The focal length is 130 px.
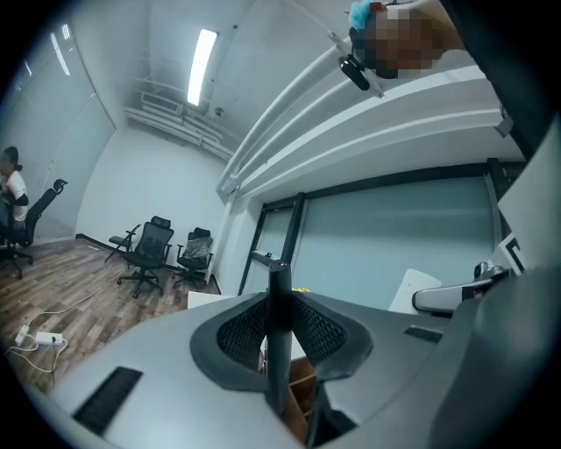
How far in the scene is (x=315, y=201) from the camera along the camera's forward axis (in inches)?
56.62

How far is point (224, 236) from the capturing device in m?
2.69

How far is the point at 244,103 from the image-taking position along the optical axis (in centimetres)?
176.1

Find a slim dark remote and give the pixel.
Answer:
(279, 316)

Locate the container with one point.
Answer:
(303,396)

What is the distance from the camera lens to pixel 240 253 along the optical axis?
6.875 feet

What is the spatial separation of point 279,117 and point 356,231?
107.7cm

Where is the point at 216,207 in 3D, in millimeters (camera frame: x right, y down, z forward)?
(-1440, -412, 2833)

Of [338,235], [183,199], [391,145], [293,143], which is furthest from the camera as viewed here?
[183,199]

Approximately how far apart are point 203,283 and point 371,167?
307.5 cm

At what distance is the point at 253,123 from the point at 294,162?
1678mm

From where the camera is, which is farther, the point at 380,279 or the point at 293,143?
the point at 293,143

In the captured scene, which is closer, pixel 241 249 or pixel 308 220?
pixel 308 220

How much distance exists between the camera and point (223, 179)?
2143 millimetres

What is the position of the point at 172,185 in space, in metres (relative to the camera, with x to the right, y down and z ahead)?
(-2.240, -0.832, 2.242)

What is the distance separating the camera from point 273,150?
3.938 feet

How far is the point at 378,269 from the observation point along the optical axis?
0.76 metres

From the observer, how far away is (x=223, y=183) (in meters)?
2.38

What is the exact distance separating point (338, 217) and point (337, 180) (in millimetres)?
330
